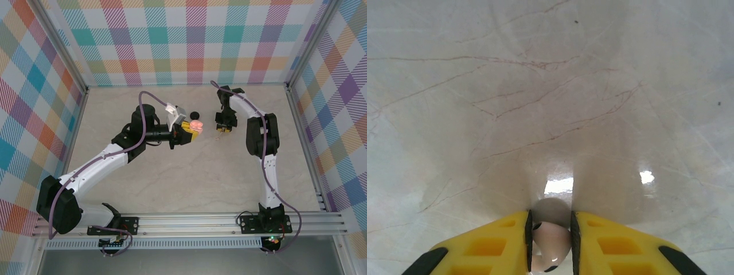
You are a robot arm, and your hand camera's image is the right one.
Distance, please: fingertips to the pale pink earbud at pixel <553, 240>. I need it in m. 0.008 m
